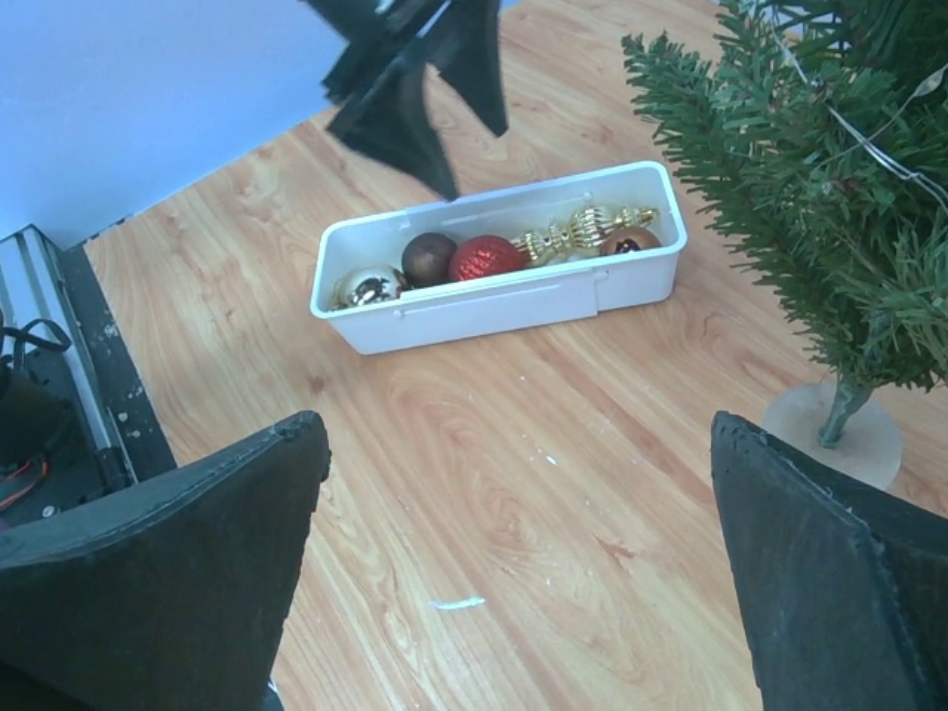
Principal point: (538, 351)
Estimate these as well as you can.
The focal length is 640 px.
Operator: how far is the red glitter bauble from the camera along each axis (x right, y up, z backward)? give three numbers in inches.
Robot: -1.5, 2.8, -18.4
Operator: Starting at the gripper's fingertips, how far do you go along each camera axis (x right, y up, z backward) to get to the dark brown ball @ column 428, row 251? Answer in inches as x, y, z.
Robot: -3.1, 3.8, -13.5
